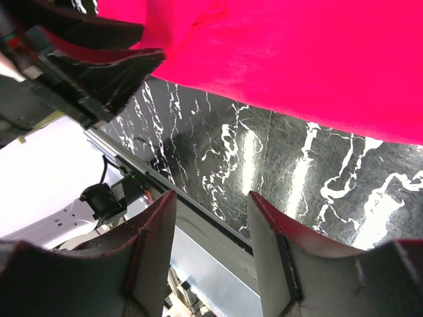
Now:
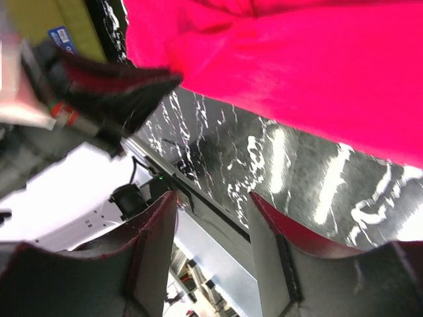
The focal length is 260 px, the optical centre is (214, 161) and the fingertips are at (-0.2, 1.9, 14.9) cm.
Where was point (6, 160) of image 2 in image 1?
out of view
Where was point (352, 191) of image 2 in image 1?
[320, 168]
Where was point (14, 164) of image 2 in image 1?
out of view
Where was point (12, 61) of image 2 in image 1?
out of view
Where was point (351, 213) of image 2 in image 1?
[320, 191]
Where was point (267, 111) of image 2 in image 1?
[240, 95]
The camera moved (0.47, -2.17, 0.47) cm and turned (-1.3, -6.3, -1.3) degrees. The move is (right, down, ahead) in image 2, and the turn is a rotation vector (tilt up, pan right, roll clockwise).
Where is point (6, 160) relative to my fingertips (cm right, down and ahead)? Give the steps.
Same point in image 1: out of view, so can't triangulate
Depth ≈ 20.5 cm
Right of the camera ≈ -16.6 cm
Down from the camera ≈ -0.1 cm
From the fingertips = (right, down, depth) - fingertips = (-16.6, -0.1, 20.5) - (-0.2, 1.9, 14.9) = (-16.4, -2.0, 5.6) cm
Between the fingers? no
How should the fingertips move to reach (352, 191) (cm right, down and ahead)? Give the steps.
Same point in image 1: (320, 168)
Lens distortion: small
Corrected for the turn = (320, 168) rotated by (1.3, 6.3, 1.3) degrees = (355, 165)
Shift in y = 165 - 191 = -26 px
Pixels from centre = 165 - 161 = 4 px
Depth = (focal length × move down - pixels from centre × move ahead) / shift = (260 × (-2.17) - 4 × 0.47) / (-26) = (-564.2 - 1.88) / (-26) = -566.08 / (-26) = 21.8 cm
Right of the camera = (x - centre x) × depth / focal length = (352 - 214) × 21.8 / 260 = 11.6 cm
Down from the camera = (y - centre y) × depth / focal length = (191 - 161) × 21.8 / 260 = 2.5 cm
From the fingertips = (right, down, depth) - fingertips = (11.6, 2.5, 21.8) - (-0.2, 1.9, 14.9) = (11.8, 0.6, 6.9) cm
Between the fingers? no
